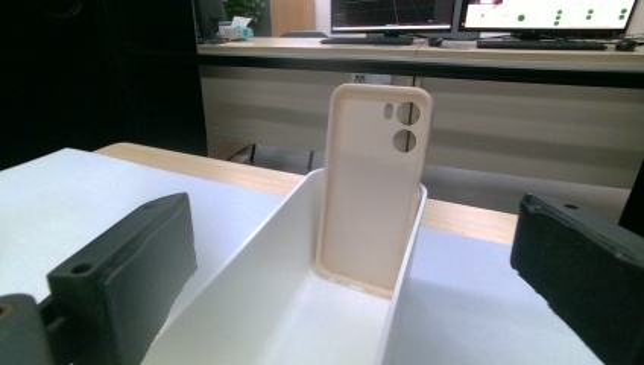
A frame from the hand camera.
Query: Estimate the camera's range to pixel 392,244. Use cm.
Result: 27.4
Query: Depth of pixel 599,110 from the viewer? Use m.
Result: 1.163
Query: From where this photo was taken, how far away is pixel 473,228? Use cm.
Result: 38.8
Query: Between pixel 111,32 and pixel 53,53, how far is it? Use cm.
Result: 22.4
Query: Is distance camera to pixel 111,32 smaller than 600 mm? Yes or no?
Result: no
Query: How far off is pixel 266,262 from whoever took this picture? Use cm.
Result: 22.3
